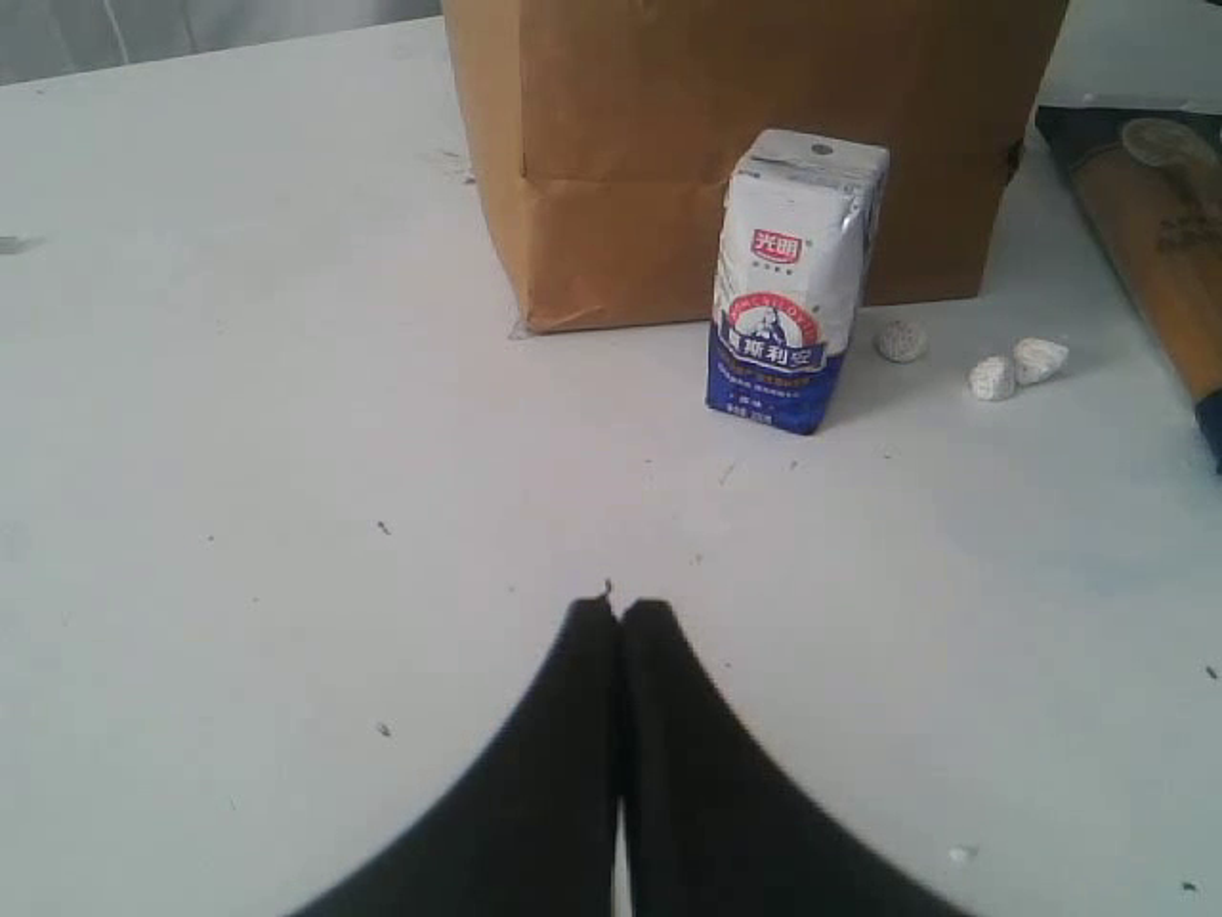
Does the carton surpass 0.9 inches in width? (yes/no)
Answer:
yes
How far does the carton extend at its longest?
Answer:
4.2 inches
What's the range from the camera to the carton?
Answer:
12.5 inches
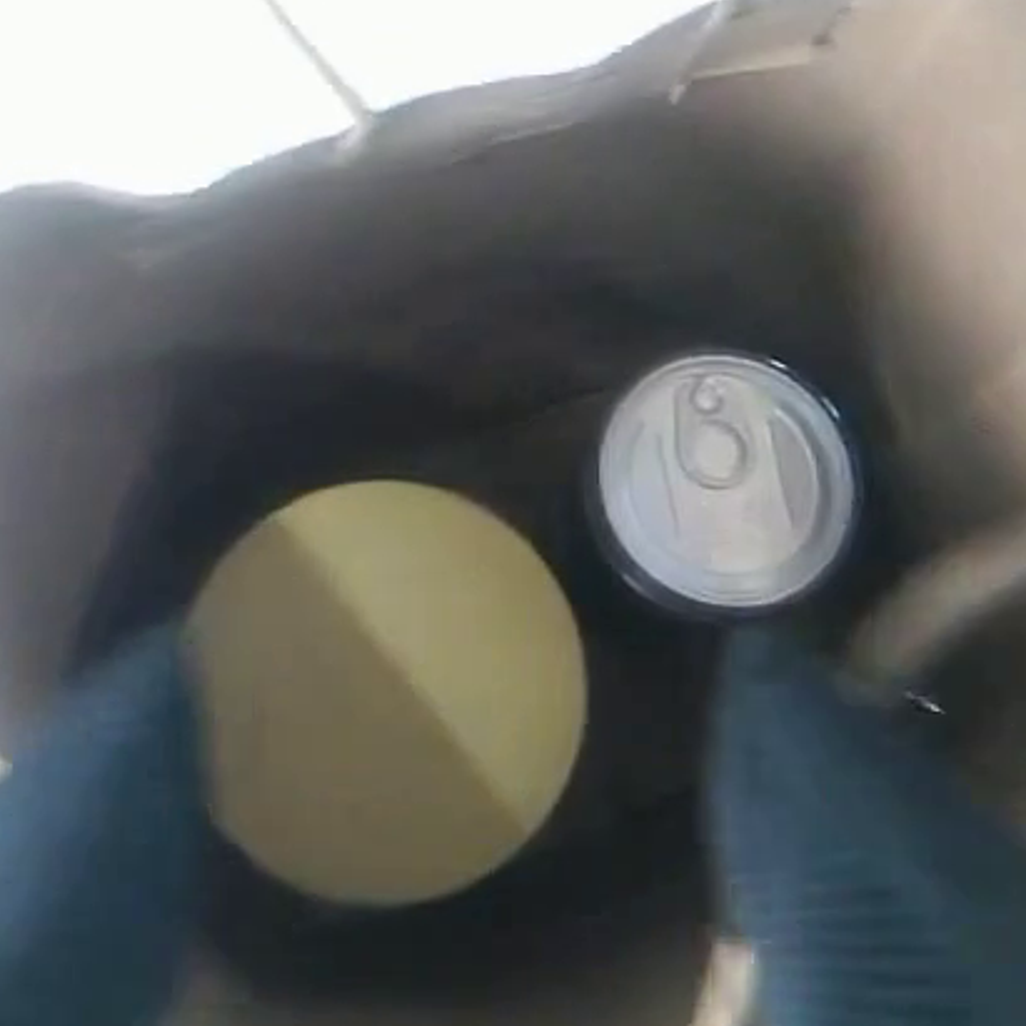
Does the pull-tab can surpass 5 inches in width? (yes/no)
Answer:
no
What's the range from the camera to the gold-lidded jar?
Answer:
10.8 inches
